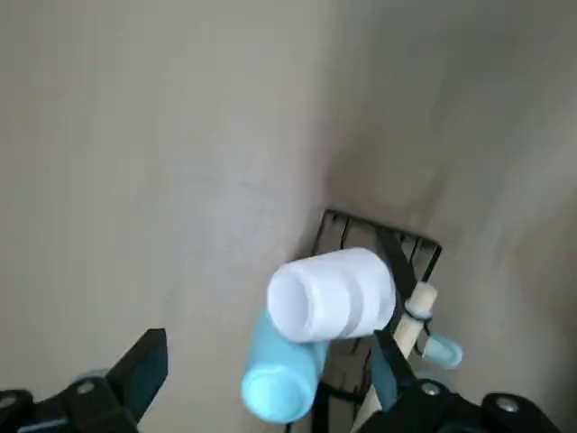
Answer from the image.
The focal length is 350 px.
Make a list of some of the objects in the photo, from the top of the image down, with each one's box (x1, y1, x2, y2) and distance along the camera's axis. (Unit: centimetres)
- black wire rack: [310, 208, 443, 433]; 38.4 cm
- white plastic cup: [267, 248, 396, 342]; 25.3 cm
- light blue cup: [242, 310, 329, 423]; 25.4 cm
- light blue cup: [423, 334, 463, 369]; 24.1 cm

